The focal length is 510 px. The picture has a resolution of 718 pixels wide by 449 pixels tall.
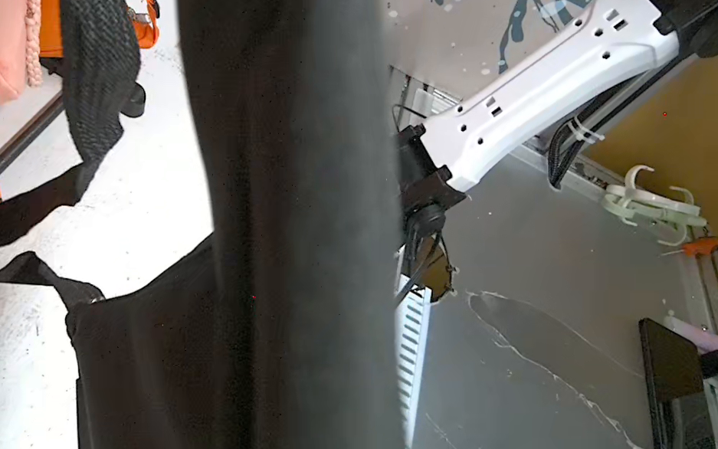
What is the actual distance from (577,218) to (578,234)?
0.087ft

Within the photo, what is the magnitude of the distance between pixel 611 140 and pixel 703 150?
0.367 feet

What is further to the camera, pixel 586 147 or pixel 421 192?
pixel 586 147

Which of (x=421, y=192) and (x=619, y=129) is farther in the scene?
(x=619, y=129)

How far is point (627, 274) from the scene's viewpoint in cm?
80.1

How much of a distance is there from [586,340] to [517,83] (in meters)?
0.363

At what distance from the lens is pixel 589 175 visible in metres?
0.872

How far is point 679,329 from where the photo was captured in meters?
0.780

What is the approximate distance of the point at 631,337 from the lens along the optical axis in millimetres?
741

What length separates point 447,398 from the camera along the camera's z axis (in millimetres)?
570

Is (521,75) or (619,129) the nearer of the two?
(521,75)

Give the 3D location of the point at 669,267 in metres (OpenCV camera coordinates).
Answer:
(0.432, 0.051, 0.855)

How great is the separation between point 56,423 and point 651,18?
1.753 ft

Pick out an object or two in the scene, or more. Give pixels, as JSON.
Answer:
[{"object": "black bag", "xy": [283, 205]}]

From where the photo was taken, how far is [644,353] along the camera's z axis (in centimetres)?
73.6

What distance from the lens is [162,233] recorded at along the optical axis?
0.495m

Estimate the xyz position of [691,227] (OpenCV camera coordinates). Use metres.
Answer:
(0.477, -0.003, 0.880)

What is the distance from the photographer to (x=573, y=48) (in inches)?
17.54
